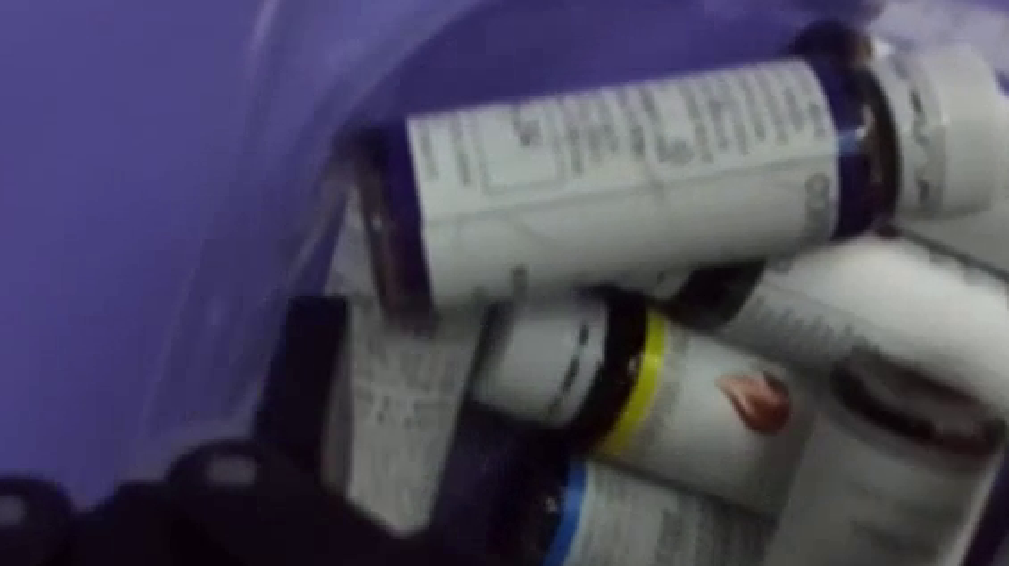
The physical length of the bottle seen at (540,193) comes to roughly 3 in.
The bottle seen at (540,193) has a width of 1 in.
